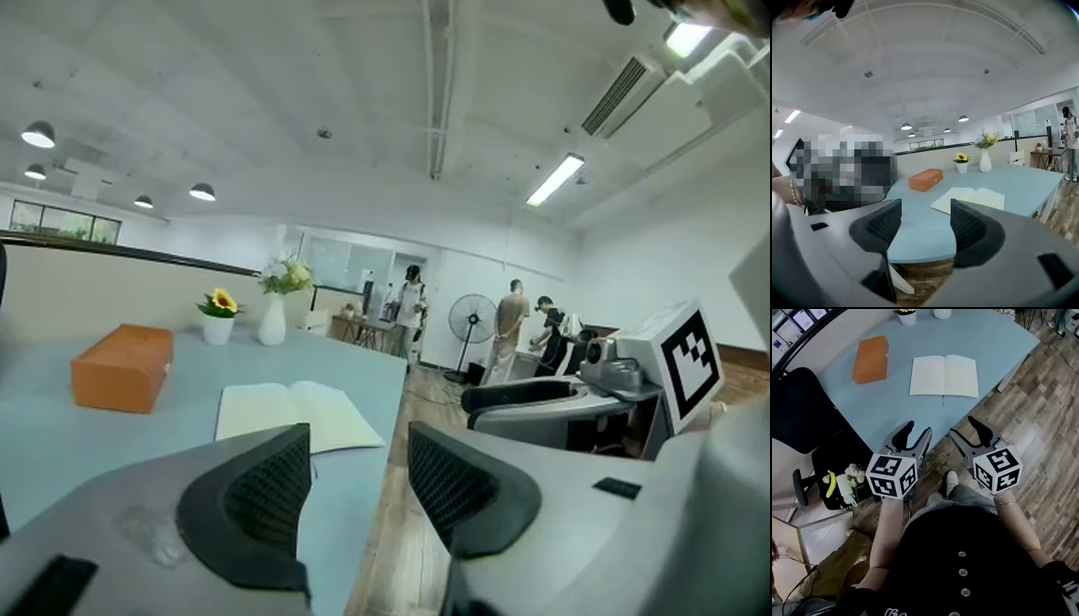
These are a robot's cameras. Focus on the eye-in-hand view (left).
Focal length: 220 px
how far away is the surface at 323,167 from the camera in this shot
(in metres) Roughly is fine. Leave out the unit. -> 3.9
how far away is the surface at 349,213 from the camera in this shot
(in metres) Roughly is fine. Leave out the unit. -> 3.9
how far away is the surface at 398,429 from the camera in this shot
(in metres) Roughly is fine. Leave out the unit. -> 1.7
